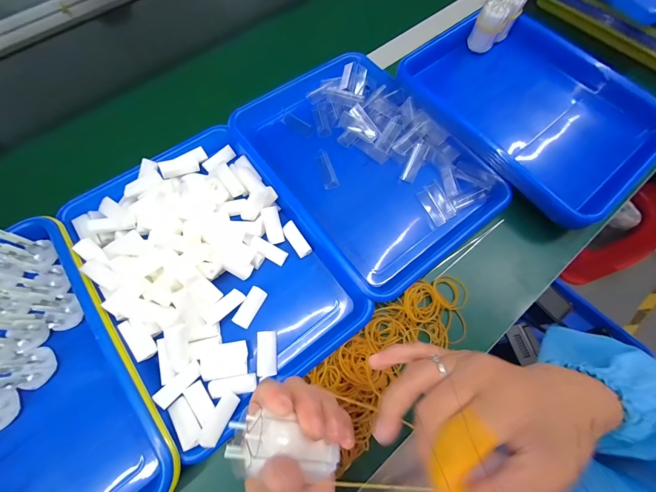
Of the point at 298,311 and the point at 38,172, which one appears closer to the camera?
the point at 298,311

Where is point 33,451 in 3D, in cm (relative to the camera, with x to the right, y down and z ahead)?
(-29.0, 20.2, 27.9)

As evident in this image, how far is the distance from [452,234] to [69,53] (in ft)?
5.287

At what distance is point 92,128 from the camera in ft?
4.256

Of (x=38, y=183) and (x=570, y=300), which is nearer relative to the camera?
(x=570, y=300)

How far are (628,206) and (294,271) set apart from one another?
156.3 centimetres

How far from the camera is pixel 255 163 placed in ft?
1.228

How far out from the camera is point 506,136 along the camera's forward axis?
46.5cm

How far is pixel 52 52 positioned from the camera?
1.093 metres

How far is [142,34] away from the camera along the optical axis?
1.359m

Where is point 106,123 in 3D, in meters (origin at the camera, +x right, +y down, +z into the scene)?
(-1.049, -0.577, 1.343)

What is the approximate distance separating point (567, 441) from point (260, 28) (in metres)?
2.060

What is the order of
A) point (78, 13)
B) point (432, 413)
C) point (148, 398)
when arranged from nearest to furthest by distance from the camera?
point (432, 413)
point (148, 398)
point (78, 13)

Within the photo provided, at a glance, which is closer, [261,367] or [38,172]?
[261,367]

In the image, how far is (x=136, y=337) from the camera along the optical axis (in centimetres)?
29.8

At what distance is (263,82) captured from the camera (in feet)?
5.899

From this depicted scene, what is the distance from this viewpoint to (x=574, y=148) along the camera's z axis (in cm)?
40.5

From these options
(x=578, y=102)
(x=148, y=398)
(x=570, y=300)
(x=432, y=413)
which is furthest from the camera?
(x=570, y=300)

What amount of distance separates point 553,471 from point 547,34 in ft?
1.900

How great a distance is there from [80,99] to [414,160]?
152.9 centimetres

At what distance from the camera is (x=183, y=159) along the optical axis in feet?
1.237

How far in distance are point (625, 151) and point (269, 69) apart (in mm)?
1833

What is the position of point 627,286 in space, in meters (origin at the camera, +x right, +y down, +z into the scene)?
(1.309, 0.178, 1.243)
